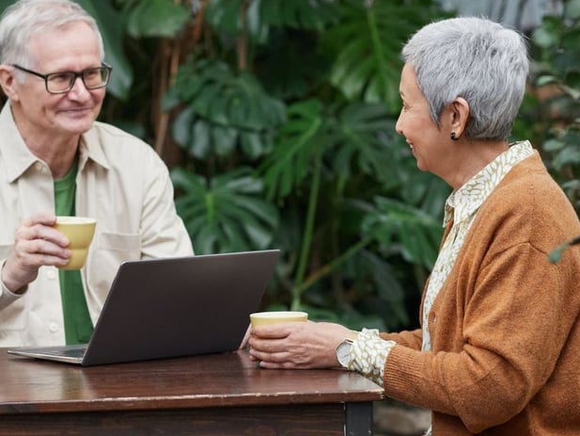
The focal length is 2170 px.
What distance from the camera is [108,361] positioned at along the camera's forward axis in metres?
3.52

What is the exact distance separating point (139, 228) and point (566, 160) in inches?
45.5

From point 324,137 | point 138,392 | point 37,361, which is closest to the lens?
point 138,392

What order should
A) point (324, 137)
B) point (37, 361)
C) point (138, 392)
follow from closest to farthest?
point (138, 392), point (37, 361), point (324, 137)

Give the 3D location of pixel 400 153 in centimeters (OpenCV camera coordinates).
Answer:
(37, -22, 724)

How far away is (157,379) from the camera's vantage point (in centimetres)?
328

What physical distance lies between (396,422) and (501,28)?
4.66 metres

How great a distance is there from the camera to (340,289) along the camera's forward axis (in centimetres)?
805

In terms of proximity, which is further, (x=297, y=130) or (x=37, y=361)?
(x=297, y=130)

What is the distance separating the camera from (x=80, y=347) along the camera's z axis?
3860 millimetres

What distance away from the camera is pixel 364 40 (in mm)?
7461

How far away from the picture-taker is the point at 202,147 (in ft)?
24.1

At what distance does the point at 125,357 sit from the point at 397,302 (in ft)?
14.2

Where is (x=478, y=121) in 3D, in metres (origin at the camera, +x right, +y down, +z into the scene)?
(0.29, -0.15, 3.38)

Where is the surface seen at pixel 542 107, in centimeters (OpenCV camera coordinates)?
(95, -41, 813)

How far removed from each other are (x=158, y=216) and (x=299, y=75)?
328 centimetres

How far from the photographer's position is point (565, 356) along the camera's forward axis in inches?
127

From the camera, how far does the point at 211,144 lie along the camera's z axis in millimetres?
7390

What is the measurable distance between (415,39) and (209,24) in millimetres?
4185

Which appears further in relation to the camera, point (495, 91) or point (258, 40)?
point (258, 40)

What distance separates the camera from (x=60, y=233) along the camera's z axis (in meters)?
3.56

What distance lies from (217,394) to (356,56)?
451cm

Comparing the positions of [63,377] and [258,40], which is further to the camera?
[258,40]
